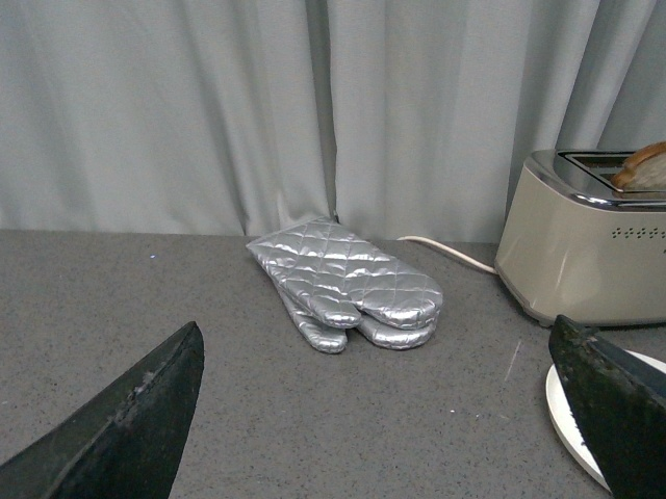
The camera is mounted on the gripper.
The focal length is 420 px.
The z-distance from the camera to the point at <80, 111> is 57.8 cm.
The distance between the lens and the point at <333, 28> is 51.0 cm.
Depth comparison of the point at <636, 73> and the point at <198, 409>: the farther is the point at <636, 73>.
In this image, the depth of the point at <324, 314> is roughly 46.5 cm.
